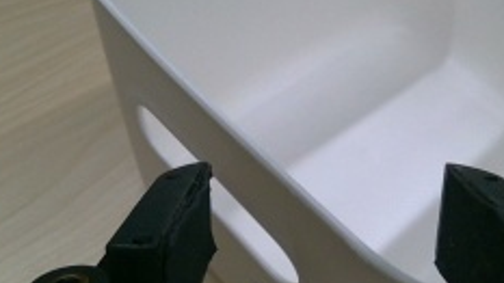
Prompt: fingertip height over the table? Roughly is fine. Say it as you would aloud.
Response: fourteen centimetres

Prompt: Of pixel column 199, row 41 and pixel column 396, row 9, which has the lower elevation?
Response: pixel column 396, row 9

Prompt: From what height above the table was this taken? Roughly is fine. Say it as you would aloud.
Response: twenty-four centimetres

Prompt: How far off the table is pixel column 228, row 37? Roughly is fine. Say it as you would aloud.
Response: five centimetres

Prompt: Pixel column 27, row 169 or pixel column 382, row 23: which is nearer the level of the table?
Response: pixel column 27, row 169

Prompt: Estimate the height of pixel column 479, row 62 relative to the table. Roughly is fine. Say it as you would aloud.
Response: two centimetres

